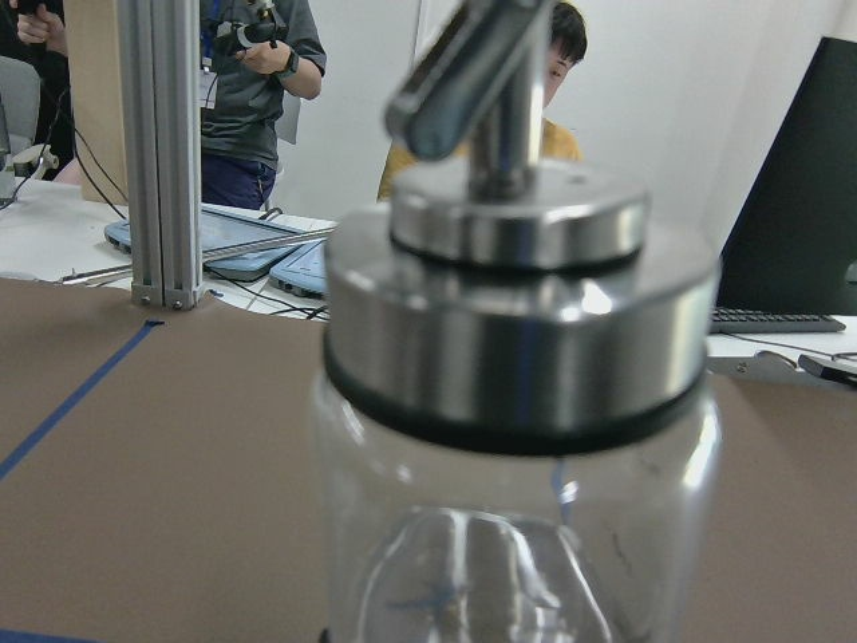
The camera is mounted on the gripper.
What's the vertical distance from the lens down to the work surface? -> 30.6 cm
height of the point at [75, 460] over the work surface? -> 0.0 cm
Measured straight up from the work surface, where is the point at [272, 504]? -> 0.0 cm
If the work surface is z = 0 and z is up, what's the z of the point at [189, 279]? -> 4.0 cm
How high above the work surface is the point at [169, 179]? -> 14.1 cm
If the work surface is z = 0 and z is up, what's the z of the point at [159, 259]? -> 5.8 cm
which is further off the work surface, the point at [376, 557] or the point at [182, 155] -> the point at [182, 155]
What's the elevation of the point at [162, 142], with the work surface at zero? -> 17.5 cm
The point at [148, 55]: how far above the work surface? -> 24.9 cm
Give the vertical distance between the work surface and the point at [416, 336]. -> 15.6 cm
